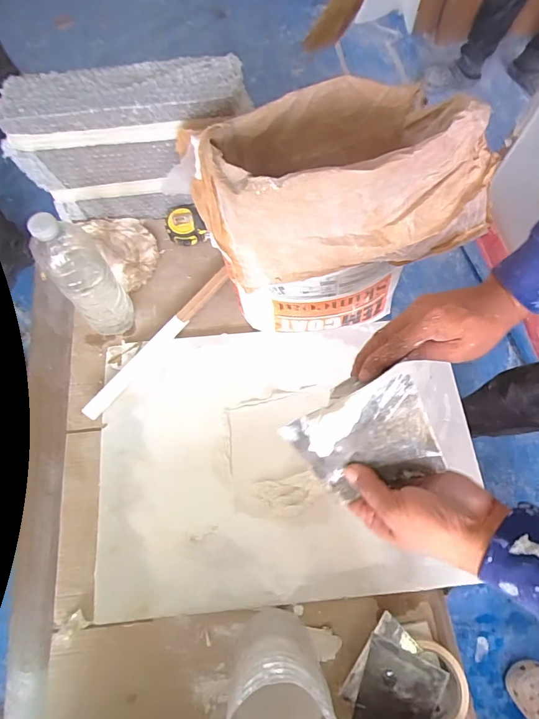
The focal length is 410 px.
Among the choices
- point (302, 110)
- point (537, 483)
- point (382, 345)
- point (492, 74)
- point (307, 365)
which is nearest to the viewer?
point (382, 345)

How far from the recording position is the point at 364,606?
21.99 inches

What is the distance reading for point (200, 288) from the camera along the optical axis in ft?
2.464

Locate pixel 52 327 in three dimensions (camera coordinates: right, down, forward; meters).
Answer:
(-0.378, -0.056, 0.718)

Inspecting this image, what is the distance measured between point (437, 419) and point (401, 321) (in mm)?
299

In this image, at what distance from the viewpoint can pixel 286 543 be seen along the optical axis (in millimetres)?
581

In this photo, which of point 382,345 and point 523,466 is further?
point 523,466

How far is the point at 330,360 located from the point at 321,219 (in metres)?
0.299

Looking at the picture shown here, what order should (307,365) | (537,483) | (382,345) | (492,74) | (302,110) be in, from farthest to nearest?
(492,74) → (537,483) → (307,365) → (302,110) → (382,345)

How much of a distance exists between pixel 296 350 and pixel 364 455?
0.327 meters

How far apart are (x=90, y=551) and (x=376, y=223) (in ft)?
1.889

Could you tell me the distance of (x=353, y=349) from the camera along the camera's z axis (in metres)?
0.693

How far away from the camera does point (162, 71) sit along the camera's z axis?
0.574 metres

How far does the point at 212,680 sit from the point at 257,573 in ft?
0.452

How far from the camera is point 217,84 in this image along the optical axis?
1.888ft

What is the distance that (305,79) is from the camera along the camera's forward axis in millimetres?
1801

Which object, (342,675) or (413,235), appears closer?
(413,235)

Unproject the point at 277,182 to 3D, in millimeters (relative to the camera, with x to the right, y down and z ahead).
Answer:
(8, -173, 405)

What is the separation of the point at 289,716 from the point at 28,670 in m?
0.348

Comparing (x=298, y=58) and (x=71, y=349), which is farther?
(x=298, y=58)

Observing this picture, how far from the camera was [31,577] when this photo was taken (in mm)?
578

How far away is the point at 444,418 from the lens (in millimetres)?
647

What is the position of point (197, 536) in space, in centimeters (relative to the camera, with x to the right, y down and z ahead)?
(-10.2, 25.1, 58.6)
